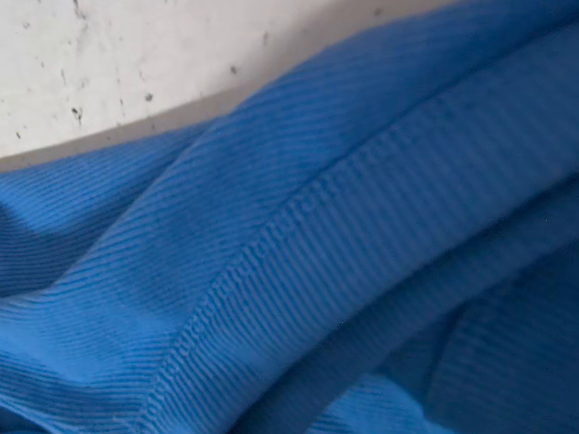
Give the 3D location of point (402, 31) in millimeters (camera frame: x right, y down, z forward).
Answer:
(18, -30, 82)

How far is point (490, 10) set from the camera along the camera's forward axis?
0.258 feet

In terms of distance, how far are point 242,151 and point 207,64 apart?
25mm

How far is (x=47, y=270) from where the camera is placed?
0.125m

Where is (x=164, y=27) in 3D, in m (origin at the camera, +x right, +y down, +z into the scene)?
(-0.031, -0.043, 0.102)

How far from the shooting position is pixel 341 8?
0.091 meters

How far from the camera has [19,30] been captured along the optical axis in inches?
4.55

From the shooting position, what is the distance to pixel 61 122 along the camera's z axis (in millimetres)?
120

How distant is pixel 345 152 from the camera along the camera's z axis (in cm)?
8.7

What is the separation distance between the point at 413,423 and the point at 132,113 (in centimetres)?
10.1

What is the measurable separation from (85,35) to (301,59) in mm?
61

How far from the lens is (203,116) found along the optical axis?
10.5cm

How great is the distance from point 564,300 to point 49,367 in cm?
14.2

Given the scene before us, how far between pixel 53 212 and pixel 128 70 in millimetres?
49

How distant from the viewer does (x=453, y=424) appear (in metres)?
0.095

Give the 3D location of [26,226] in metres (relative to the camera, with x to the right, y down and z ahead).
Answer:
(-0.088, 0.003, 0.125)

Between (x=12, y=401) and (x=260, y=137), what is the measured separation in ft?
0.430

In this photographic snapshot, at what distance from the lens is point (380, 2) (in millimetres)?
89
